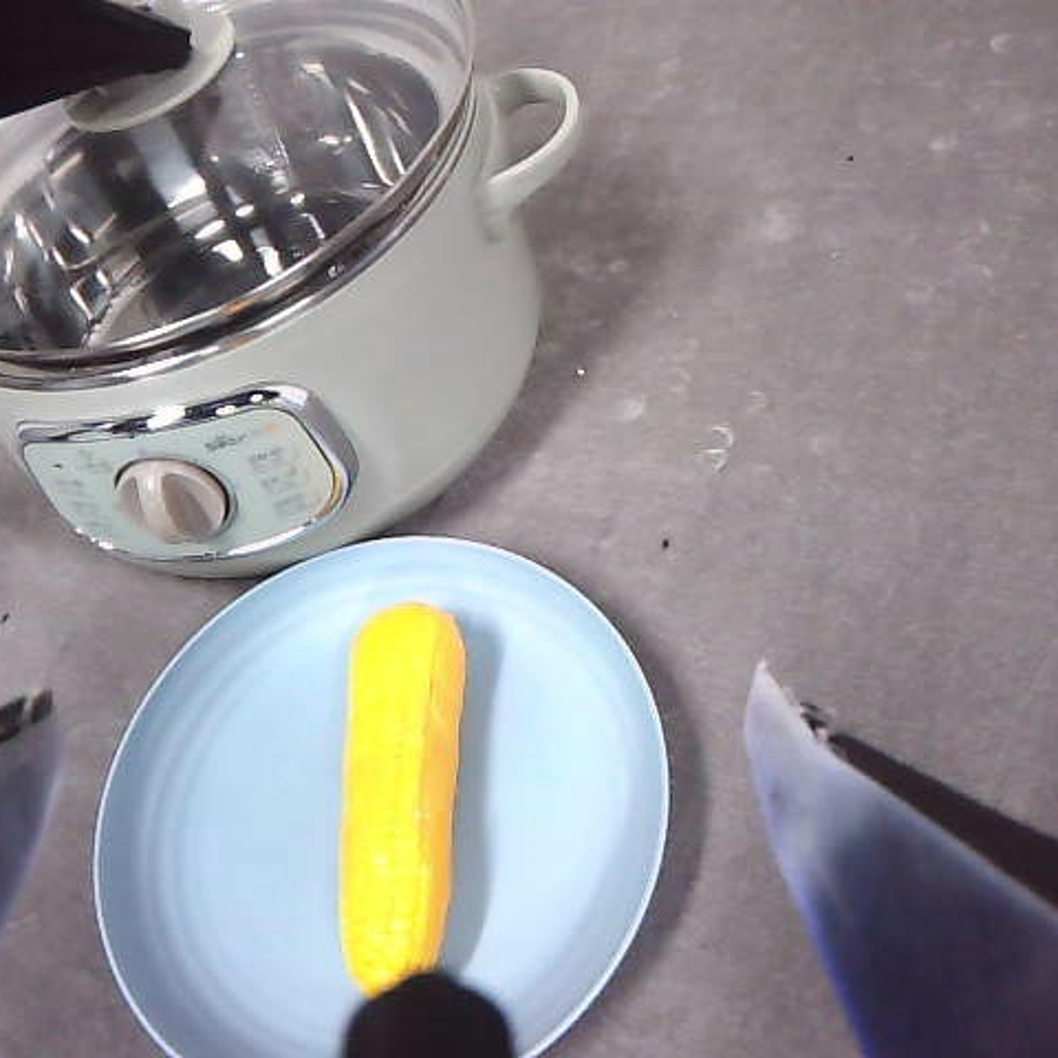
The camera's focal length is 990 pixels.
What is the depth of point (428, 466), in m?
0.391
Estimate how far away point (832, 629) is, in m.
0.348
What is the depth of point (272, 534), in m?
0.379
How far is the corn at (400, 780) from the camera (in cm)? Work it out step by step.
Physical span ≈ 12.5 cm
Edge pixels: (389, 985), (411, 602)
Span in the image = √((411 − 389)² + (985 − 602)²) = 384 px
Depth = focal length × physical span ÷ span in the image = 990 × 12.5 ÷ 384 = 32.2 cm
